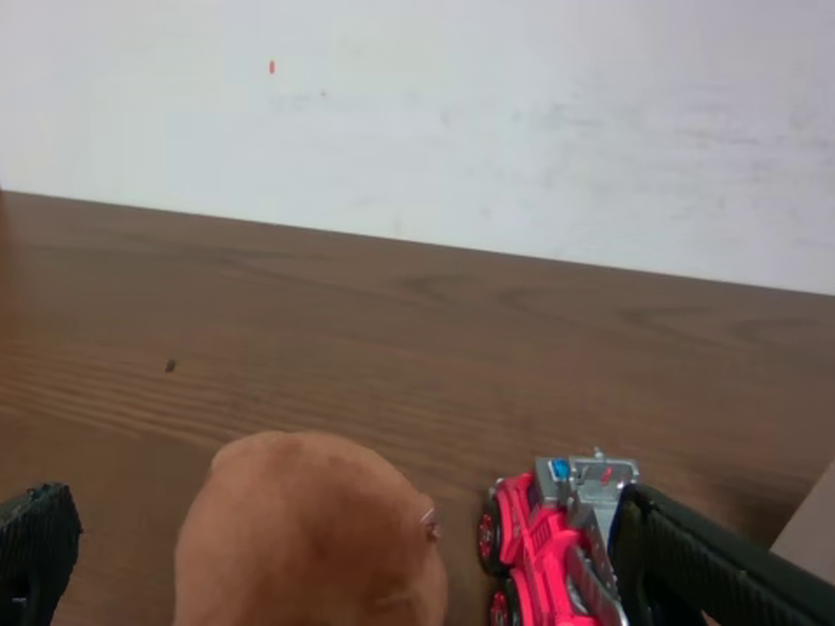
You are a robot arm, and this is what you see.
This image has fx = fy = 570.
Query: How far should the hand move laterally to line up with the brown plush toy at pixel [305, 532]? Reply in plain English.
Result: The arm's lateral step to align the jaws with the brown plush toy at pixel [305, 532] is 10 mm left.
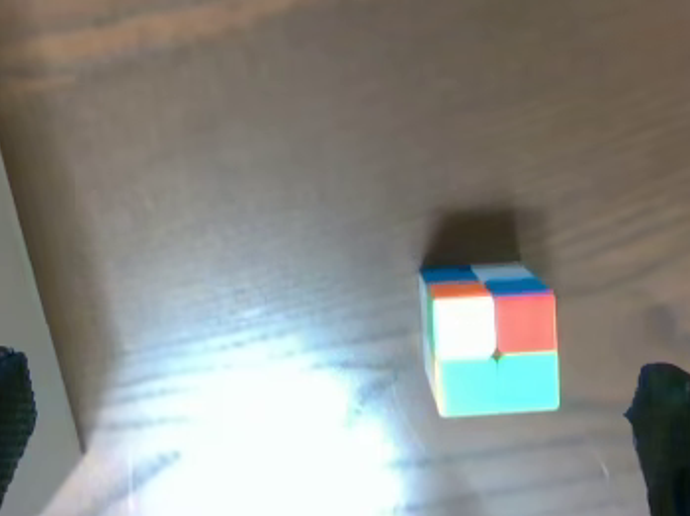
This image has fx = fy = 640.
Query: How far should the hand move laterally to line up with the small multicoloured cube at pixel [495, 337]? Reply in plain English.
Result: The arm's lateral step to align the jaws with the small multicoloured cube at pixel [495, 337] is 68 mm right.
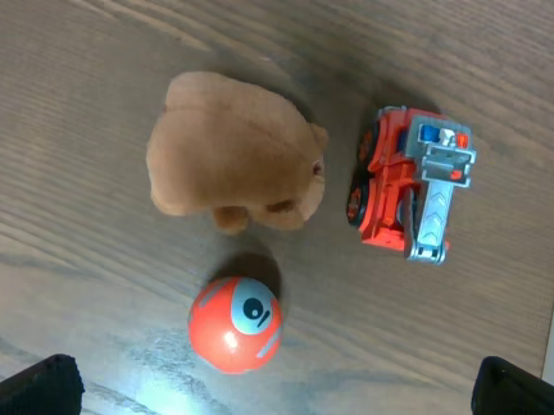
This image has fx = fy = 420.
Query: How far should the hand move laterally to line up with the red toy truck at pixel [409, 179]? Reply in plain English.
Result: The arm's lateral step to align the jaws with the red toy truck at pixel [409, 179] is 81 mm right.
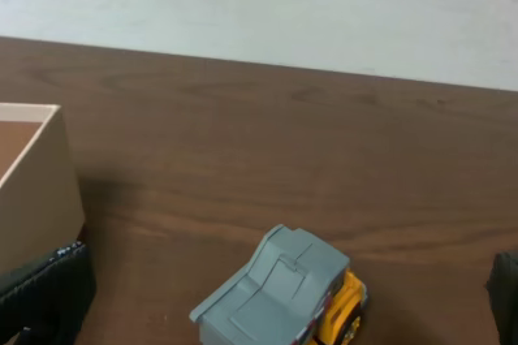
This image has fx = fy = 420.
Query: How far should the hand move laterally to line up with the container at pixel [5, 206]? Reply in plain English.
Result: The arm's lateral step to align the jaws with the container at pixel [5, 206] is 144 mm left.
